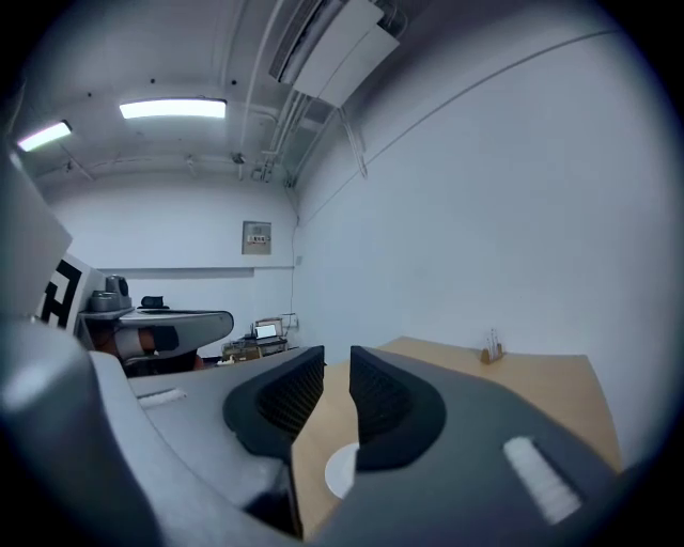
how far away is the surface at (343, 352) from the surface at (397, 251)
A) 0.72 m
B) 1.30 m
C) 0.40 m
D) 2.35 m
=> B)
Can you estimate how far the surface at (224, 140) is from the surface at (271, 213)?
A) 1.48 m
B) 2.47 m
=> A)
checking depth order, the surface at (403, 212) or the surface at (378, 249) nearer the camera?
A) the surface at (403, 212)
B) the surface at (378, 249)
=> A)
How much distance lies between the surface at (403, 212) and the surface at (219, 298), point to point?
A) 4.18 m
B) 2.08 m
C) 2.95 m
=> C)
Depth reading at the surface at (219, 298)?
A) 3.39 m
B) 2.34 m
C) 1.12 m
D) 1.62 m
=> B)
